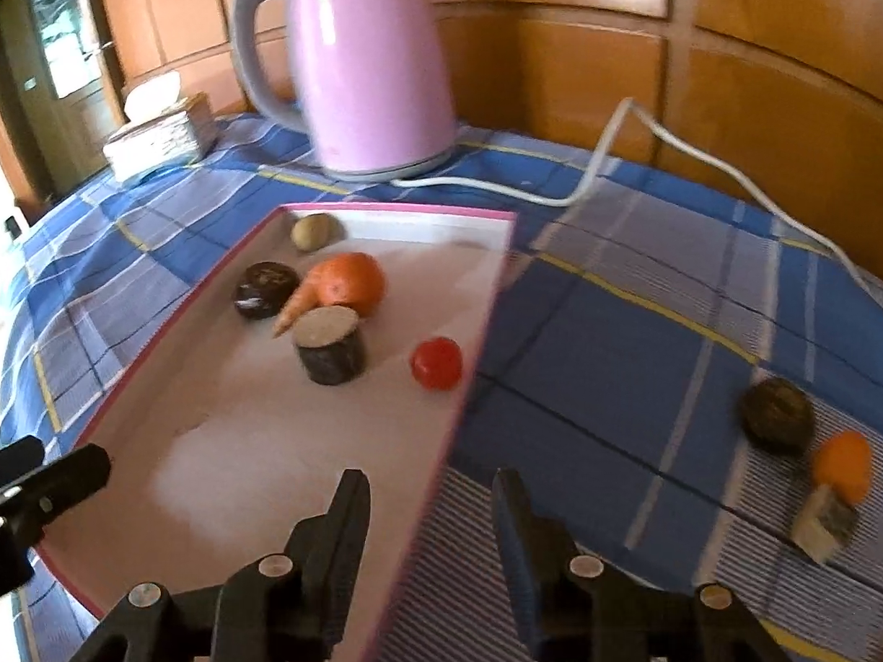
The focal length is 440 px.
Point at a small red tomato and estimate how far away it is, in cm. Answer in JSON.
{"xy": [436, 363], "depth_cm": 20.6}
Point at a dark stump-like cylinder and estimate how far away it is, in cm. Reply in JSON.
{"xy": [330, 355], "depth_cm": 21.0}
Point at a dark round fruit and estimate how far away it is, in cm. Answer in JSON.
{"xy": [267, 290], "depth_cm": 25.6}
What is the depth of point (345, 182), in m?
0.390
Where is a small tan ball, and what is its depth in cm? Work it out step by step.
Location: (315, 232)
Edge pixels: (292, 242), (335, 221)
Size in pixels = sqrt((335 - 292)^2 + (242 - 221)^2) = 48 px
Real size ≈ 3.5 cm
Depth = focal length * real size / size in pixels = 440 * 3.5 / 48 = 32.1 cm
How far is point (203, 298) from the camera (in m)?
0.262
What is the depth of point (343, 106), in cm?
33.7
